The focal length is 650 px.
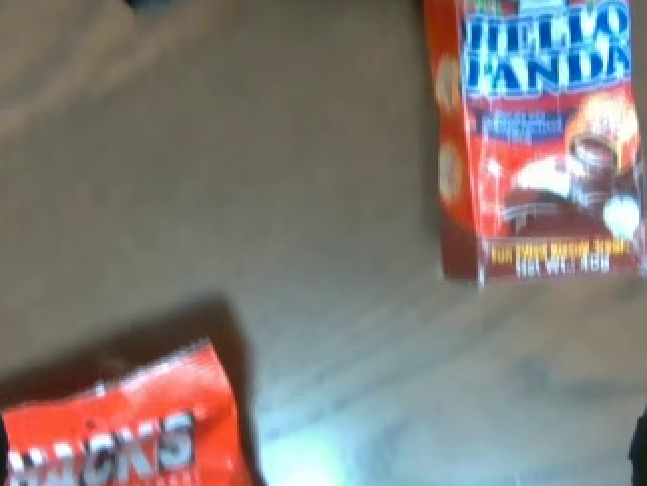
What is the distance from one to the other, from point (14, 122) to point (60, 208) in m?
0.041

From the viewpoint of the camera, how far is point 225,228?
267mm

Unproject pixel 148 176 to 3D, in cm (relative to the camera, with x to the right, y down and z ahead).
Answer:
(-7.3, -2.8, 26.6)

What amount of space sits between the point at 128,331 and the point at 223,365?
43 millimetres

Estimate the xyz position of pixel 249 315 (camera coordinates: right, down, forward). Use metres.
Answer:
(-0.031, 0.030, 0.270)

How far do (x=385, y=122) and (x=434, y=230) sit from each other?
48mm

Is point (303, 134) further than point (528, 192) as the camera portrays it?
Yes

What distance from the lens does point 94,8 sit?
0.852 feet

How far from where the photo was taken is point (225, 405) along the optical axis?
0.821 ft

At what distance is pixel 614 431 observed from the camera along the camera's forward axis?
26.6 centimetres

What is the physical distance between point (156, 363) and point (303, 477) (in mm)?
78

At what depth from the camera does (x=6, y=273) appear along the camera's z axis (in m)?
0.275

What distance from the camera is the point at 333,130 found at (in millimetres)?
259

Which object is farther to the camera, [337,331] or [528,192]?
[337,331]

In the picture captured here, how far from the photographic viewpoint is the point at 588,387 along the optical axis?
0.868ft

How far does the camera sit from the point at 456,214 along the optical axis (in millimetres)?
228

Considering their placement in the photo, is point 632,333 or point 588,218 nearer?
point 588,218
